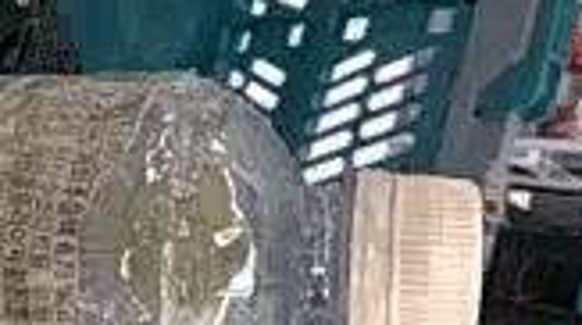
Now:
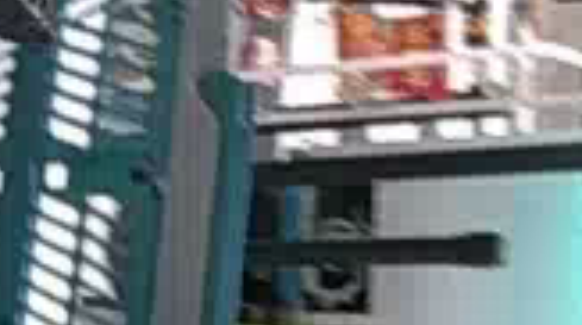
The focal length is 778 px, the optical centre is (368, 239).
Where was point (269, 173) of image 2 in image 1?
[566, 246]
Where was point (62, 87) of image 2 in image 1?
hidden
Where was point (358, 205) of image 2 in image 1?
out of view
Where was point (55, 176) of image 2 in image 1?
out of view
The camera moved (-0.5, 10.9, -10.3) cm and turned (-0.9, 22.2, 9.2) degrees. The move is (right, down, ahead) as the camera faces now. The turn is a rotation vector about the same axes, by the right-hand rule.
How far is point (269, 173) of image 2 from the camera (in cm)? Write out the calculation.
Match in image 1: (566, 246)
Lens distortion: small
Corrected for the turn = (566, 246) rotated by (0.9, -22.2, -9.2) degrees = (259, 227)
Disparity in y = 227 - 173 = 54 px
Pixels from centre = 227 - 239 = -12 px
Depth = (focal length * move down - pixels from centre * move ahead) / disparity = (778 * 10.9 - (-12) * (-10.3)) / 54 = (8480.2 - 123.6) / 54 = 8356.6 / 54 = 154.8 cm
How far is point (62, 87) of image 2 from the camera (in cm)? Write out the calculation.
Match in image 1: hidden, so can't triangulate
Estimated depth ~ 42.6 cm
